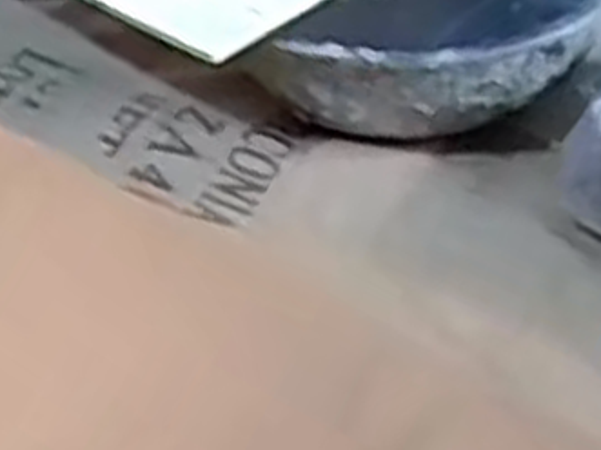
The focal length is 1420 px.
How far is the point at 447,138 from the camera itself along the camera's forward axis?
2.183ft

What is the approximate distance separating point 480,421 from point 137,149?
0.251 metres

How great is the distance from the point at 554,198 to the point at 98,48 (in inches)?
10.35

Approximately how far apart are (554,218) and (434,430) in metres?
0.151

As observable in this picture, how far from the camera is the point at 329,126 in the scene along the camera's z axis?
2.174 ft

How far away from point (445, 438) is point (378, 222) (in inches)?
5.40

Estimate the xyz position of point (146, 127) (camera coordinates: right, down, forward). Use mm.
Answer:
(-75, -47, 692)

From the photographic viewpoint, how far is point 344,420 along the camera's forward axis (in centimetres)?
52.0

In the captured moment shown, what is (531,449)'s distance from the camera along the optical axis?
50.6 cm

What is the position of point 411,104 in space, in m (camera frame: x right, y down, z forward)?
(0.049, -0.054, 0.633)

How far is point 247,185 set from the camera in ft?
2.166

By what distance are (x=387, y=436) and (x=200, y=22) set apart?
201 millimetres

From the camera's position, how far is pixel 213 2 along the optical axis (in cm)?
62.1

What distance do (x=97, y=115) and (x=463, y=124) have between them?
0.183 meters

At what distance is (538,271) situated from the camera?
0.609 m

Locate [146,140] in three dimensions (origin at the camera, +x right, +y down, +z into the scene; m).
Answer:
(-0.075, -0.041, 0.687)

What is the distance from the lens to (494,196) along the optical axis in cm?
63.8

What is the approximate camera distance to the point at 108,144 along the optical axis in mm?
688
